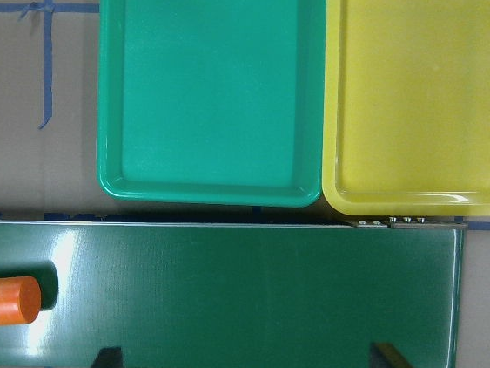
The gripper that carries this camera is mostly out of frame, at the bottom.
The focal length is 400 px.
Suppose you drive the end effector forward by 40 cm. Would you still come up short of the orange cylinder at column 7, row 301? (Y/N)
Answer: N.
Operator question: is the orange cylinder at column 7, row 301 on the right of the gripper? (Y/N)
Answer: N.
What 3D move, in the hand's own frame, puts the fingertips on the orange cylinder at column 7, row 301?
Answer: 20.9 cm to the left, 5.6 cm down, 22.1 cm forward.
